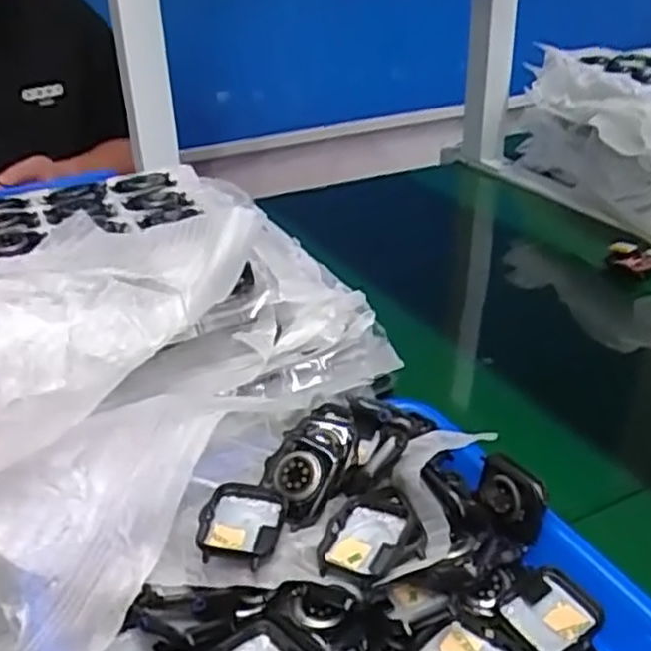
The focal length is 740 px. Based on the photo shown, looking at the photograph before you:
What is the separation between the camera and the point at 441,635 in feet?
1.10

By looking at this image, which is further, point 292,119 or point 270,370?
point 292,119

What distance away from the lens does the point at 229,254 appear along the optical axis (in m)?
0.37

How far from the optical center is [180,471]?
347 millimetres

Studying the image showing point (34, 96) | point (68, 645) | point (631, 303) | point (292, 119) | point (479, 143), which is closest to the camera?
point (68, 645)

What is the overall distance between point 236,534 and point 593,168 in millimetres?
640

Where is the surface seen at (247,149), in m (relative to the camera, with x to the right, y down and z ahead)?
(-0.152, -0.342, 1.458)

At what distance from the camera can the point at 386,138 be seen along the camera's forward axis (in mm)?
1514

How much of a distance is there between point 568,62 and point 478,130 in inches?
5.21

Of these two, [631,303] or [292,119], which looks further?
[292,119]

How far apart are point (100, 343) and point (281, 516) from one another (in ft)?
0.40

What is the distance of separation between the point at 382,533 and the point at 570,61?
0.67 meters

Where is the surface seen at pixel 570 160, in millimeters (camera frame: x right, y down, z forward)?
(281, -189, 854)

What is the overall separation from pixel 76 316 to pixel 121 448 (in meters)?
0.07

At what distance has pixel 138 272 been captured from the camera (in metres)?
0.38

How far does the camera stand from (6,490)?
1.177 ft

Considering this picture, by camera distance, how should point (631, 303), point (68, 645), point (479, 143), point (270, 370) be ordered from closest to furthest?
point (68, 645) → point (270, 370) → point (631, 303) → point (479, 143)

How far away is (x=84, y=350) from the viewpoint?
13.92 inches

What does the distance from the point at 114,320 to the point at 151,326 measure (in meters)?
0.02

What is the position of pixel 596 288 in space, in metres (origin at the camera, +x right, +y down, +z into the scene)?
(0.278, -0.038, 0.760)

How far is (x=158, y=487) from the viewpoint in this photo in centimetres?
34.9

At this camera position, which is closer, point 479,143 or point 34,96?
point 479,143

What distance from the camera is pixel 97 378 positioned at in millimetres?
348
